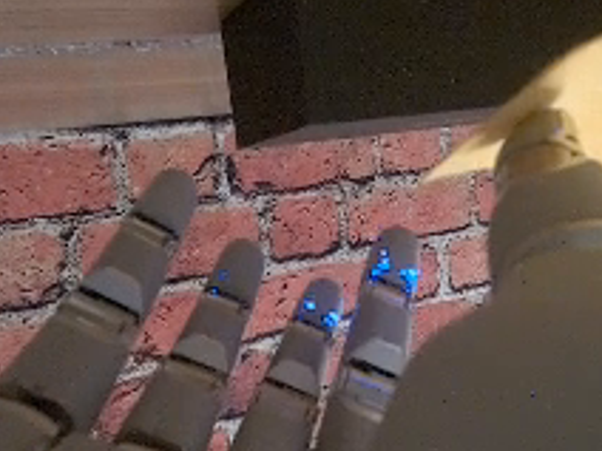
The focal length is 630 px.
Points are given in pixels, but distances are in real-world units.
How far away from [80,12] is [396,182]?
0.501 metres

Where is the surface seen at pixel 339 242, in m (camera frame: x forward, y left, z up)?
(0.693, -0.041, -0.021)

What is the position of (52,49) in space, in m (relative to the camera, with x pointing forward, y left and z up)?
(0.312, 0.117, 0.074)

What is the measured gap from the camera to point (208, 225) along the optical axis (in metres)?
0.623

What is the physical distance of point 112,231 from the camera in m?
0.580

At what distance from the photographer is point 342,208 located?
69.4 centimetres

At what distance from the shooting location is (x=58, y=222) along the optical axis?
1.835 feet

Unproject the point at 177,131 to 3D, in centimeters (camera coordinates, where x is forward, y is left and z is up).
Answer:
(61.0, 11.6, 7.7)

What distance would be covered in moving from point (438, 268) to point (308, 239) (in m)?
0.182

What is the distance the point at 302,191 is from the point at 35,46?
0.388 metres

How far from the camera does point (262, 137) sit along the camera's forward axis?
0.937 ft

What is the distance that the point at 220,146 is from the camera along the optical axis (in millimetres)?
628

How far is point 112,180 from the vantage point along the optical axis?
581 mm

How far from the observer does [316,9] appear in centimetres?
24.5

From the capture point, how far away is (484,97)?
0.278 meters
